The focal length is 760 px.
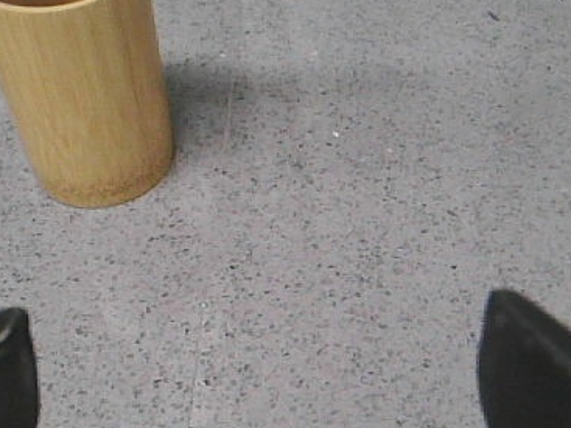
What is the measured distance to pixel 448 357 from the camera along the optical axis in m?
0.350

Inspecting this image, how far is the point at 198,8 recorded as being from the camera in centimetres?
51.0

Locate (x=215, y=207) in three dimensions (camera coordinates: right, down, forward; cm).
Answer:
(-3.7, -0.3, 40.0)

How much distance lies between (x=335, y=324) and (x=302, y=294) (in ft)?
0.070

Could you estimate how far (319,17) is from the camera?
1.654 ft

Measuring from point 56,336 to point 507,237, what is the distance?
22.3 cm

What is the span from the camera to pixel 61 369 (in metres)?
0.343

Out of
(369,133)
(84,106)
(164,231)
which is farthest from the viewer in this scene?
(369,133)

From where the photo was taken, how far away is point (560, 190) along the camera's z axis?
1.348 ft

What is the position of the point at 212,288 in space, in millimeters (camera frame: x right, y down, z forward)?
(-35, 36, 370)

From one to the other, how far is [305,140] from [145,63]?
0.118 meters

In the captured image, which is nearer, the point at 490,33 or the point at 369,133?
the point at 369,133

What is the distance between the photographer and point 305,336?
35.5 centimetres

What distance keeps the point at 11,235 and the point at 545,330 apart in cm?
33.4

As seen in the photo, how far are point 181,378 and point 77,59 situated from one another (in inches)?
5.71

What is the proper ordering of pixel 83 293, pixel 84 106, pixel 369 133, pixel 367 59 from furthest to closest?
pixel 367 59, pixel 369 133, pixel 83 293, pixel 84 106

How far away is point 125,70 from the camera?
0.336 metres

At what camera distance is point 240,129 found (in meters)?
0.437

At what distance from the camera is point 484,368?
0.116 metres

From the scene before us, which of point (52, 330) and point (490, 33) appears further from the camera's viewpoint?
point (490, 33)

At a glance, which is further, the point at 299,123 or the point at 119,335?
the point at 299,123

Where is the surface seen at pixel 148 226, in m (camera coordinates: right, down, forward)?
(-0.070, 0.006, 0.392)

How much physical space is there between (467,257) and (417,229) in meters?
0.028
